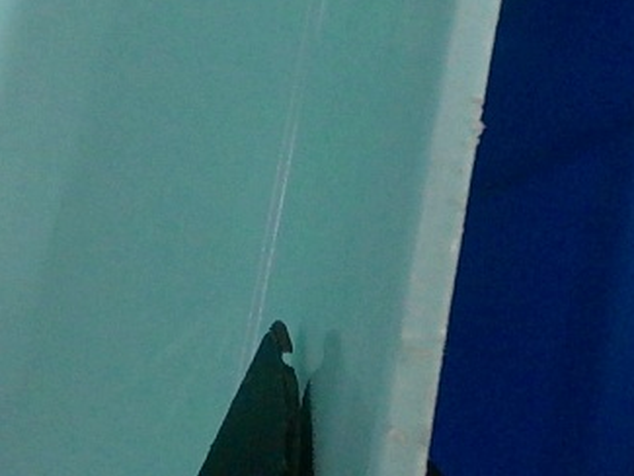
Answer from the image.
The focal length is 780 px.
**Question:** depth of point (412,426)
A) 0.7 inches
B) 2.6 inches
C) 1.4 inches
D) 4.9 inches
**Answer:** B

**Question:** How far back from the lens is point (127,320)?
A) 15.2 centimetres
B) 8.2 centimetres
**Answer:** A

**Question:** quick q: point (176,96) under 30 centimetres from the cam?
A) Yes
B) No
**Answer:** A

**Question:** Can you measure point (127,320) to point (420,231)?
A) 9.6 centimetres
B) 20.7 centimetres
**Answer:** A

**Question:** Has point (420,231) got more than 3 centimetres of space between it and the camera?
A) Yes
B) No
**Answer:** A

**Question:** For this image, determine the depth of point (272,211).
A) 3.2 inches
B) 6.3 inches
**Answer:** B

